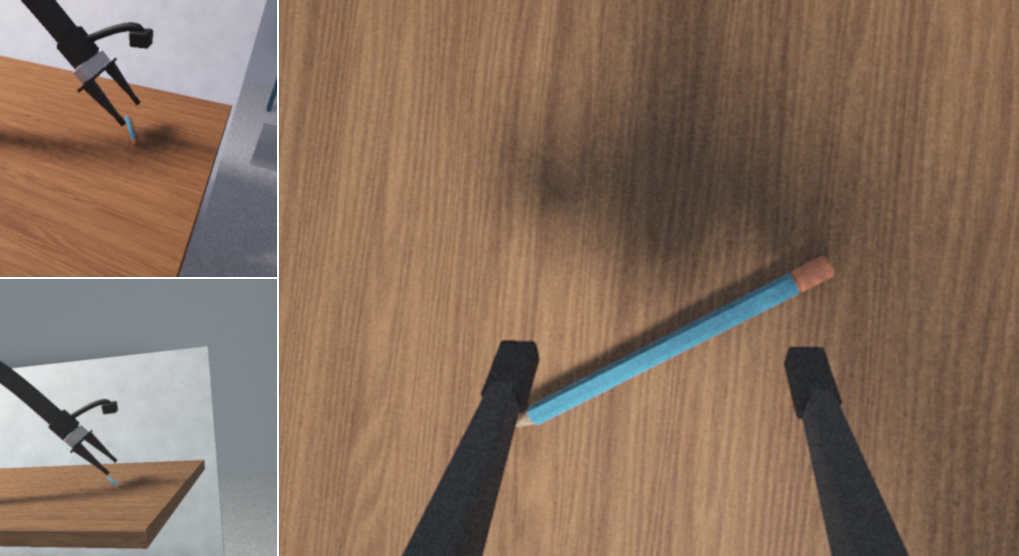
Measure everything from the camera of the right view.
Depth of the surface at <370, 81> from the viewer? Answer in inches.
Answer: 8.1 inches from the camera.
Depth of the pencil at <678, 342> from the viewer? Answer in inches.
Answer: 6.3 inches from the camera.
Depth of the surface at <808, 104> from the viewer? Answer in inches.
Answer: 6.4 inches from the camera.
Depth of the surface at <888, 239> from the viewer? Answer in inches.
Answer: 6.1 inches from the camera.
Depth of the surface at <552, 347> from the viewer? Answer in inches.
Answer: 7.1 inches from the camera.
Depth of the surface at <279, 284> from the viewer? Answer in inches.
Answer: 8.2 inches from the camera.
